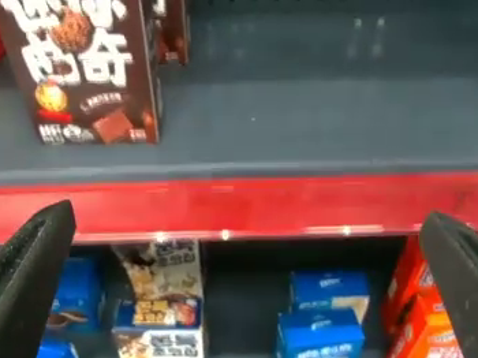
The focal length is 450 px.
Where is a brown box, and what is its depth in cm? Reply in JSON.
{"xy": [79, 36], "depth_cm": 26.9}
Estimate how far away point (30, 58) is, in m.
0.28
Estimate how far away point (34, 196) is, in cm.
30.4
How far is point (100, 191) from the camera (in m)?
0.30
